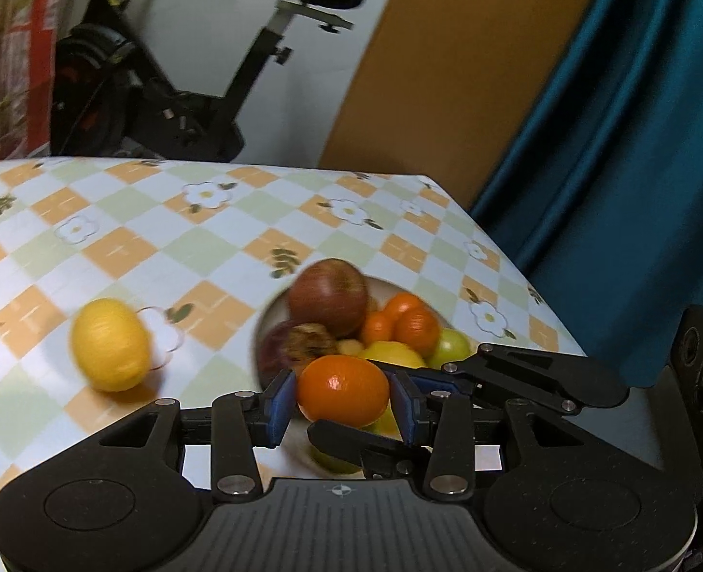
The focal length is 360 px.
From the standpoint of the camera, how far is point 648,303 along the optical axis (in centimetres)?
39.3

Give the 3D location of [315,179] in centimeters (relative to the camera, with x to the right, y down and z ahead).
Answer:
(-5.1, -14.9, 49.1)

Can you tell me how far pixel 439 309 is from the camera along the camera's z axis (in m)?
0.383

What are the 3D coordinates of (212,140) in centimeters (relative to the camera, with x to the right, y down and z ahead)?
(-39.8, -42.2, 92.9)

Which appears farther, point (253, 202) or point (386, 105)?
point (386, 105)

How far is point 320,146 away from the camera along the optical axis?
1237 mm

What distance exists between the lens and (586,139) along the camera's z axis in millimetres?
508

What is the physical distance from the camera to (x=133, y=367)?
178 millimetres

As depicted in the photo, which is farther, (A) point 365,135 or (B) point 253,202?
(A) point 365,135

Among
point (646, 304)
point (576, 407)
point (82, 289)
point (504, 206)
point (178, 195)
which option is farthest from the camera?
point (504, 206)

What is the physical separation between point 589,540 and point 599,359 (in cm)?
55.3

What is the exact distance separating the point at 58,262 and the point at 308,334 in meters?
0.234

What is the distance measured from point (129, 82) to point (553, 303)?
1.201 meters

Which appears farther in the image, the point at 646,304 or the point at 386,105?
the point at 386,105

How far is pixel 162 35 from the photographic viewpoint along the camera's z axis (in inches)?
35.71

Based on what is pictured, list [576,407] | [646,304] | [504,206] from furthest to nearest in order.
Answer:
[504,206] → [646,304] → [576,407]

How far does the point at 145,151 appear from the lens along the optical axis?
1.010m

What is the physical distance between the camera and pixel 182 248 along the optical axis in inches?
12.09

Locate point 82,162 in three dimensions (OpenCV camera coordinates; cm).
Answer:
(-33.1, -15.5, 33.6)

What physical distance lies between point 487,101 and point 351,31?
677 millimetres

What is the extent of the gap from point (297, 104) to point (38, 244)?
1067 millimetres

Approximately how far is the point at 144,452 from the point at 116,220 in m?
0.315

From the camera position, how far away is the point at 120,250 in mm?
275
